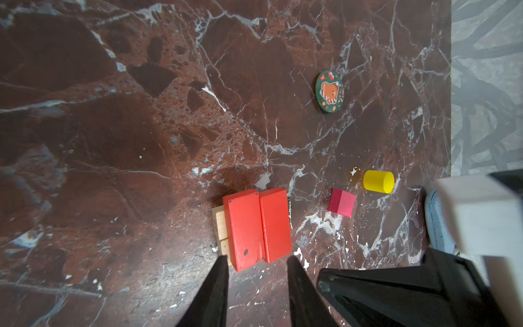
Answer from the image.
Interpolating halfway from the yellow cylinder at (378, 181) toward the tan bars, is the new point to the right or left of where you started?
left

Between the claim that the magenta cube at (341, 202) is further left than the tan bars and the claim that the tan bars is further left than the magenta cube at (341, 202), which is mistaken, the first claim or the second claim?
the first claim

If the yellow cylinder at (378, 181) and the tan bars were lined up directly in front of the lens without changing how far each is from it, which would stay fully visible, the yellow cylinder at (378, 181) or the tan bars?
the tan bars

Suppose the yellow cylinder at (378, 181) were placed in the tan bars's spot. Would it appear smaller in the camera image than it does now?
no

